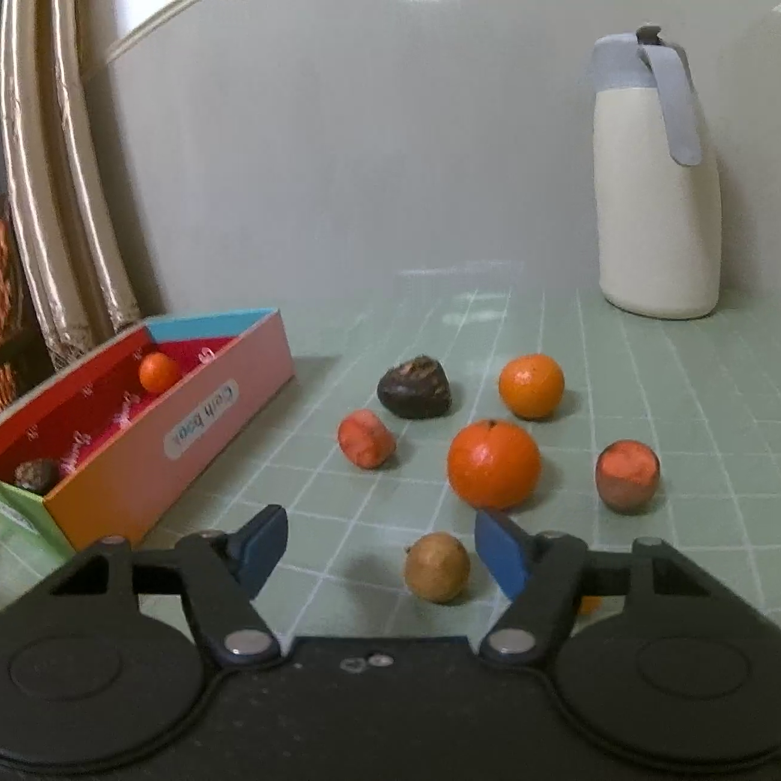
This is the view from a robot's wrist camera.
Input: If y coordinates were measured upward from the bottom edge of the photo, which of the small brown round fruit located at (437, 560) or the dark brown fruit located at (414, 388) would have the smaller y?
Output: the small brown round fruit
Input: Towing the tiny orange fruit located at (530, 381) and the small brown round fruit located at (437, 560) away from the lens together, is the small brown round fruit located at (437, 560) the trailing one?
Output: yes
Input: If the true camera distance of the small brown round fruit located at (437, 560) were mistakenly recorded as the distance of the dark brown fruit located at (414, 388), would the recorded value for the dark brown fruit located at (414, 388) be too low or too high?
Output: too low
